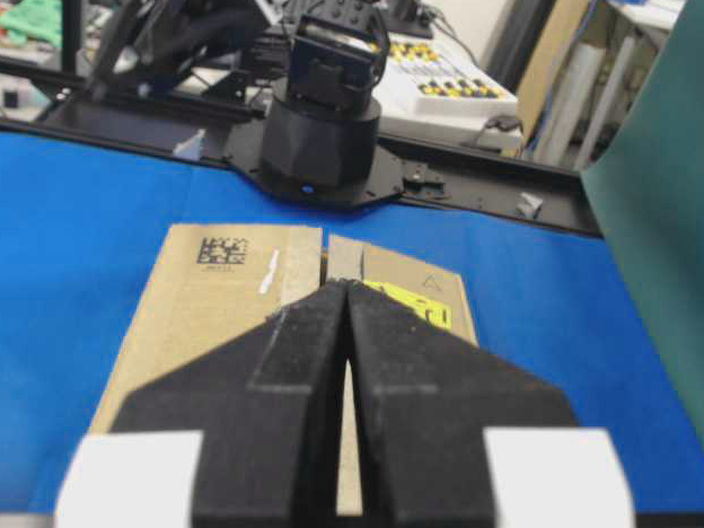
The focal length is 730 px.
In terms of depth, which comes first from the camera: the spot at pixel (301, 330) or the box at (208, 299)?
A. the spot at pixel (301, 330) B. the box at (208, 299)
A.
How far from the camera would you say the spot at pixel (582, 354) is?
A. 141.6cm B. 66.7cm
B.
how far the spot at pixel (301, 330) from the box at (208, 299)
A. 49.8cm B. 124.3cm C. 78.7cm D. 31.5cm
D.
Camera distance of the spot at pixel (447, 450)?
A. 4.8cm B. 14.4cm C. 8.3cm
C.
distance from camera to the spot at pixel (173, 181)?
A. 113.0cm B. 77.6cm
B.
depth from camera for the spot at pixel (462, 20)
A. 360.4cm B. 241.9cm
A.
